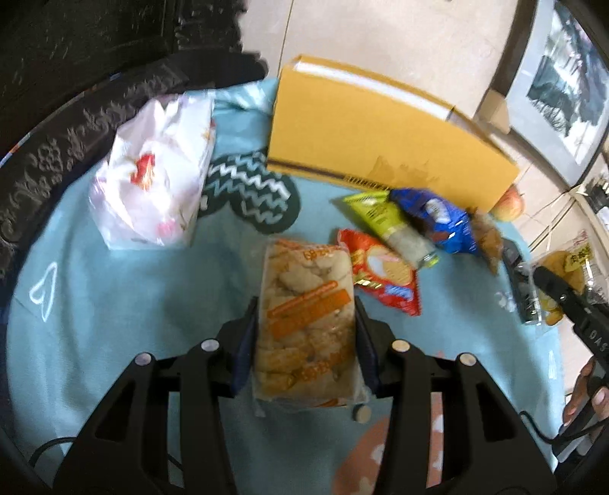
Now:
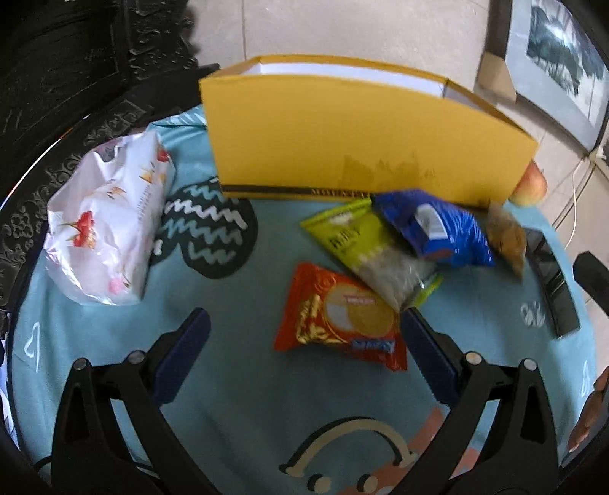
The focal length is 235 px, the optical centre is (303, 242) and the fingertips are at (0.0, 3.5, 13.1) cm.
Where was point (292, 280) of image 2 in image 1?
[336, 239]
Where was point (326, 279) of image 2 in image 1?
[366, 240]
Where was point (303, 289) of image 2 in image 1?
[349, 245]
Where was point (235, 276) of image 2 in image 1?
[283, 234]
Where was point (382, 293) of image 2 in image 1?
[404, 255]
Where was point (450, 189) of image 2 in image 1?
[448, 193]
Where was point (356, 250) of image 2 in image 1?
[386, 223]
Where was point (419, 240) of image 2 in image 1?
[430, 222]
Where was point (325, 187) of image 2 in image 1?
[356, 177]
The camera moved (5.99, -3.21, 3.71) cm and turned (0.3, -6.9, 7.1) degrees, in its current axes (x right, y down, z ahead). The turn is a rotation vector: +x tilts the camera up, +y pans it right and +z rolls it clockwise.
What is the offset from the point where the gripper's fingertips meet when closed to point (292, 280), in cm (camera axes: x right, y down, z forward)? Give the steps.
Match in image 1: (336, 239)
Lens distortion: small
Corrected for the turn = (336, 239) rotated by (-0.3, 6.9, -7.1) degrees = (365, 234)
Parallax in x = 365 - 292 = 73 px
Pixels from centre = 365 - 303 = 62 px
Depth = (focal length · move right - pixels from centre · move ahead) / parallax = (235 · 5.99 - 62 · 3.71) / 73 = (1407.65 - 230.02) / 73 = 1177.63 / 73 = 16.1 cm
Right of the camera = (x - centre x) · depth / focal length = (292 - 303) · 16.1 / 235 = -0.8 cm
Down from the camera = (y - centre y) · depth / focal length = (280 - 242) · 16.1 / 235 = 2.6 cm
Offset = (right, down, depth) - fingertips = (-0.8, 2.6, 16.1) - (0.0, 3.5, 13.1) = (-0.8, -0.9, 3.0) cm
Between the fingers? no
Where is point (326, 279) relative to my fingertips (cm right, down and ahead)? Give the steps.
Match in image 1: (366, 240)
Lens distortion: small
Corrected for the turn = (366, 240) rotated by (-0.3, 6.9, -7.1) degrees = (397, 231)
Parallax in x = 397 - 326 = 71 px
Pixels from centre = 397 - 303 = 94 px
Depth = (focal length · move right - pixels from centre · move ahead) / parallax = (235 · 5.99 - 94 · 3.71) / 71 = (1407.65 - 348.74) / 71 = 1058.91 / 71 = 14.9 cm
Right of the camera = (x - centre x) · depth / focal length = (326 - 303) · 14.9 / 235 = 1.5 cm
Down from the camera = (y - centre y) · depth / focal length = (279 - 242) · 14.9 / 235 = 2.3 cm
Offset = (right, down, depth) - fingertips = (1.5, 2.3, 14.9) - (0.0, 3.5, 13.1) = (1.5, -1.2, 1.8) cm
Between the fingers? no
